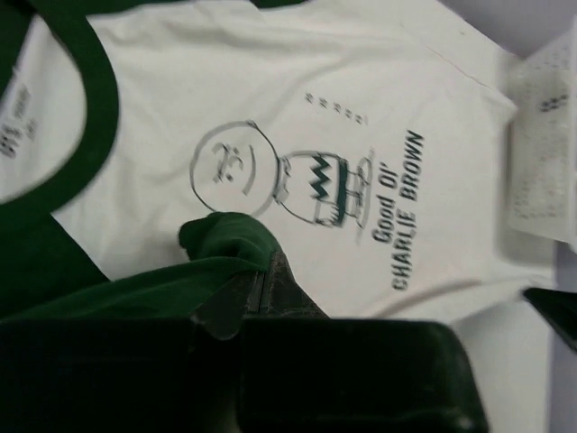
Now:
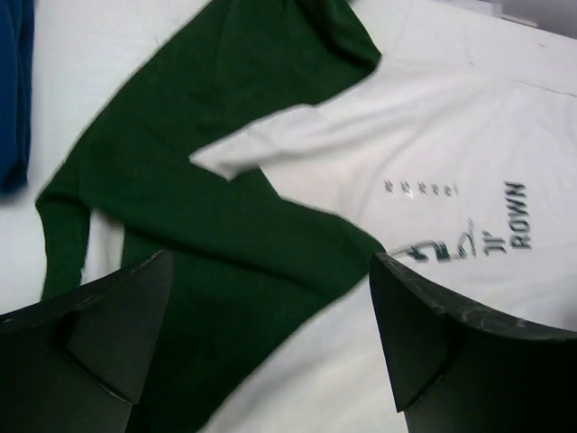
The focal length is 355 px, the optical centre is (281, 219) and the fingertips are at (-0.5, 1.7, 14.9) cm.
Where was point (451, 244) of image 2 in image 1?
[352, 163]
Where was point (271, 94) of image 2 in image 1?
out of view
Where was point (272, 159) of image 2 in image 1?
[211, 34]
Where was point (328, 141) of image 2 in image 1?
[263, 37]
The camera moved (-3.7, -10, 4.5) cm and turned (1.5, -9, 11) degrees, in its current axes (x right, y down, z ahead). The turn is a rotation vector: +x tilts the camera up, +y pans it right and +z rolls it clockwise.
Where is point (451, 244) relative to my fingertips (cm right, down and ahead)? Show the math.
Same point in image 1: (352, 163)
Lens distortion: small
Corrected for the turn = (352, 163) rotated by (-1.5, 9, -11) degrees = (400, 152)
Shift in y = 152 - 244 = -92 px
Pixels from centre = 152 - 219 = -67 px
Depth = (focal length * move down - pixels from centre * move ahead) / shift = (355 * (-10) - (-67) * 4.5) / (-92) = (-3550 - (-301.5)) / (-92) = -3248.5 / (-92) = 35.3 cm
Right of the camera = (x - centre x) * depth / focal length = (451 - 281) * 35.3 / 355 = 16.9 cm
Down from the camera = (y - centre y) * depth / focal length = (244 - 219) * 35.3 / 355 = 2.5 cm
Offset = (right, down, depth) - fingertips = (16.9, 2.5, 35.3) - (-0.5, 1.7, 14.9) = (17.4, 0.8, 20.4) cm
Between the fingers? no
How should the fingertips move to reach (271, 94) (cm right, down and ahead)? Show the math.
Same point in image 1: out of view, so can't triangulate
Estimated depth ≈ 29.4 cm
Right of the camera ≈ -0.8 cm
Down from the camera ≈ -10.5 cm
Offset = (right, down, depth) - fingertips = (-0.8, -10.5, 29.4) - (-0.5, 1.7, 14.9) = (-0.3, -12.2, 14.5) cm
Between the fingers? no
